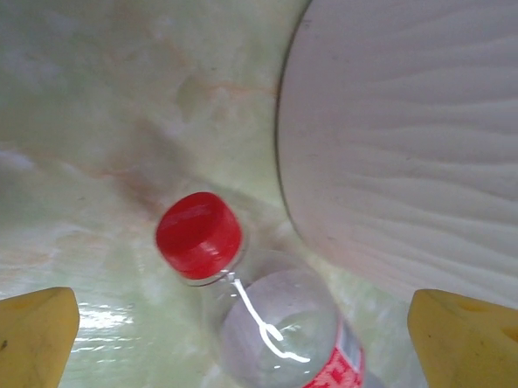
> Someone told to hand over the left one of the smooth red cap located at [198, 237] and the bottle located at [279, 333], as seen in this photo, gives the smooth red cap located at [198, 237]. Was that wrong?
no
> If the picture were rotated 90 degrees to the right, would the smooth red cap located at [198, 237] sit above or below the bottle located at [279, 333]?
above
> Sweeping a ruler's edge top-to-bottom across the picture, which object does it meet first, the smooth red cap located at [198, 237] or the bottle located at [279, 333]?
the smooth red cap
